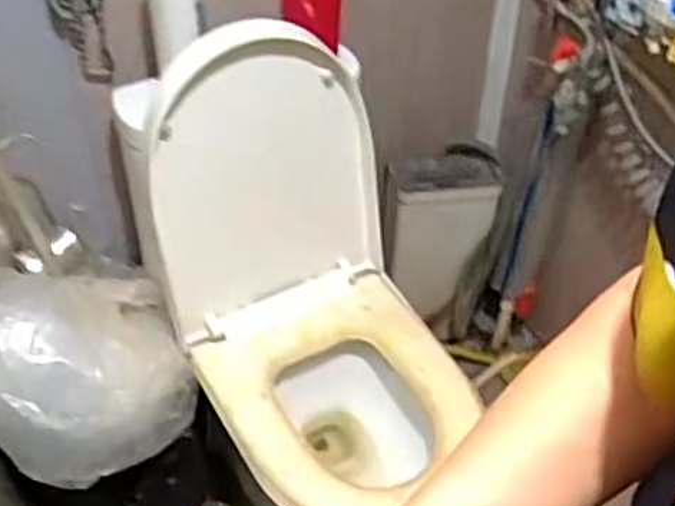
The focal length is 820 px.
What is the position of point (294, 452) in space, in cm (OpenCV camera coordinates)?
(-6.1, 28.2, 114.1)

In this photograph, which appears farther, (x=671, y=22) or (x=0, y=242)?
(x=0, y=242)

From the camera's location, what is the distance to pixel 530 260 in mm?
1715

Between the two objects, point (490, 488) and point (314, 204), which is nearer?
point (490, 488)

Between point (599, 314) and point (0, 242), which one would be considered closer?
point (599, 314)

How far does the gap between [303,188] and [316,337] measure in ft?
0.768

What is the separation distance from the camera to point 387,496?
3.575 feet

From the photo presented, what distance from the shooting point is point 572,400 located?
1.349 feet

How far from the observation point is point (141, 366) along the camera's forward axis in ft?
3.815

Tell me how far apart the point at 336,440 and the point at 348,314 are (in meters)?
0.256

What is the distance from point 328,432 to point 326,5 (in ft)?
2.370

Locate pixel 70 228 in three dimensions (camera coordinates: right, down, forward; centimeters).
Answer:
(-44.9, -4.0, 137.2)

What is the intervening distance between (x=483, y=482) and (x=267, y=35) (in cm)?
80.8

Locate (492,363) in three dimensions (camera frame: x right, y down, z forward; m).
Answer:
(0.335, 0.240, 1.763)

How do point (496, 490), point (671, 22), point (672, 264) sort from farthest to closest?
1. point (671, 22)
2. point (496, 490)
3. point (672, 264)

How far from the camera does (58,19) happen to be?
115.4 centimetres

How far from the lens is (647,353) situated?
0.348 meters

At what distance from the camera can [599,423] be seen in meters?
0.405

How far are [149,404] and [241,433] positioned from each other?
14.5 cm

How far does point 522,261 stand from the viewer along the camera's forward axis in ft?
5.648

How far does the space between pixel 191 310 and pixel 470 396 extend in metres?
0.442

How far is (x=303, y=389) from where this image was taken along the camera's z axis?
1349 mm

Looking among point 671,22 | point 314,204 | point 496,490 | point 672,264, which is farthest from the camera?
point 314,204
